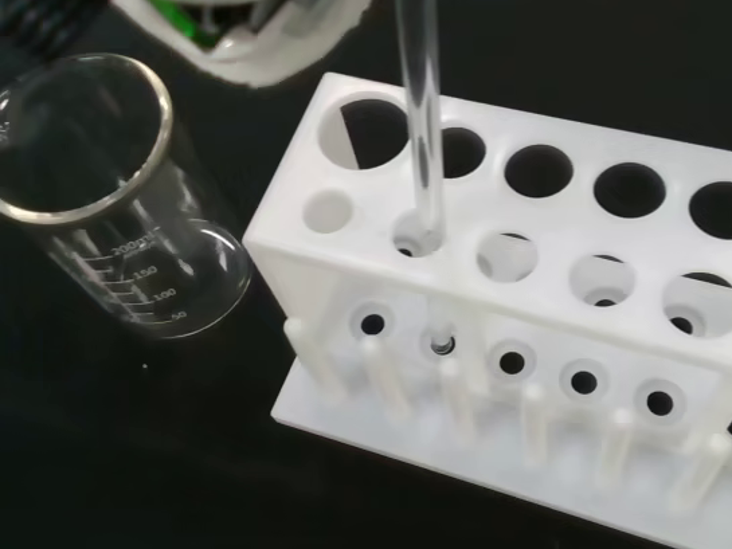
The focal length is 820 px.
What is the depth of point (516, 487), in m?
0.296
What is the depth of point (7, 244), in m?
0.374
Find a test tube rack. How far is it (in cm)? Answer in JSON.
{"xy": [646, 295], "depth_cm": 23.1}
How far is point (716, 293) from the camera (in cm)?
31.6
